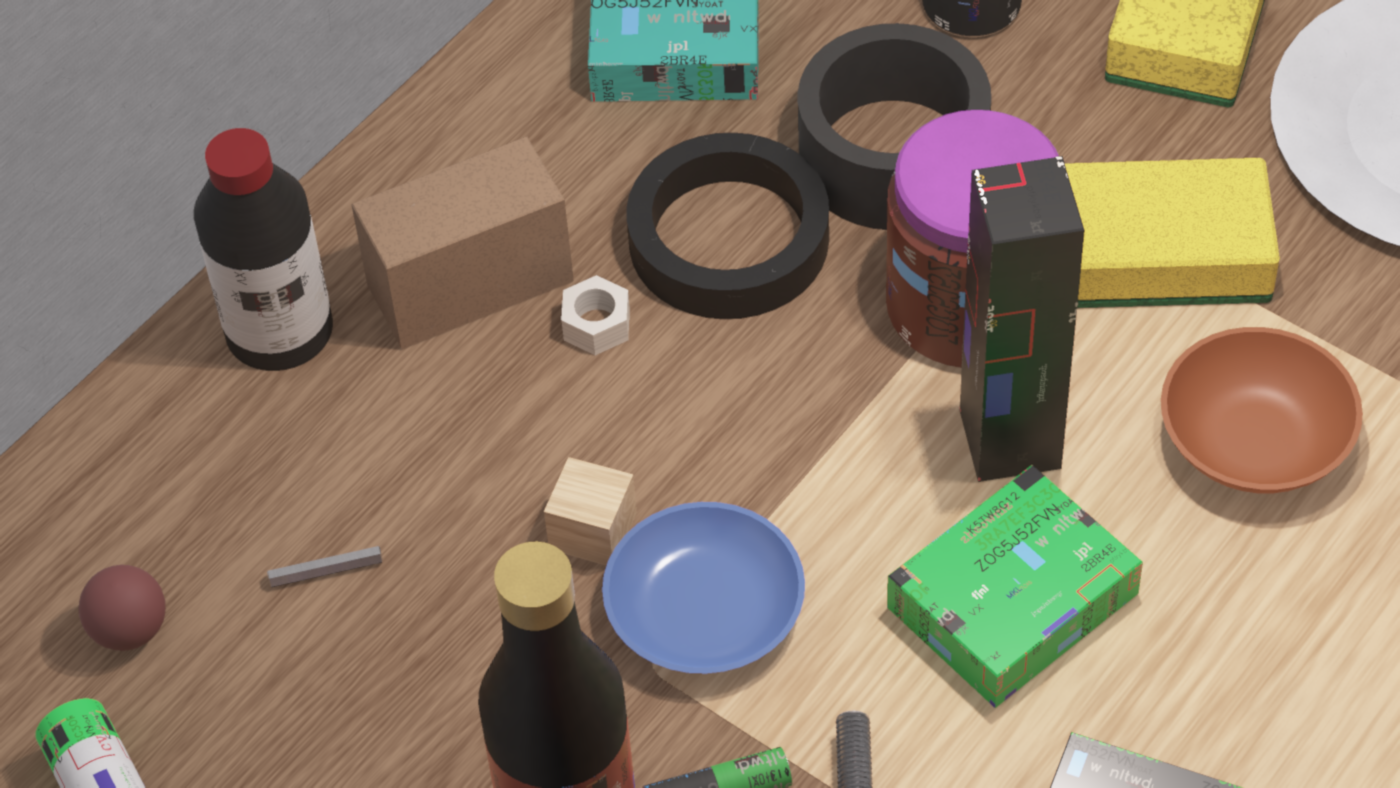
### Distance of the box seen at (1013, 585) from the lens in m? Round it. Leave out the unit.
1.5

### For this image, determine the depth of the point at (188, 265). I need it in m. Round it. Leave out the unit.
2.8

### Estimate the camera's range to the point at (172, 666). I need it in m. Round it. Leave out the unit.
1.5

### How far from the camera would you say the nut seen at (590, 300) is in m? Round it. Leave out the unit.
1.6

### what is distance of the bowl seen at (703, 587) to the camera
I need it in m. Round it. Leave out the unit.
1.5

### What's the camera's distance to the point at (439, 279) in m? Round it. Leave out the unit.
1.6

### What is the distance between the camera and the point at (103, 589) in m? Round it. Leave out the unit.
1.5

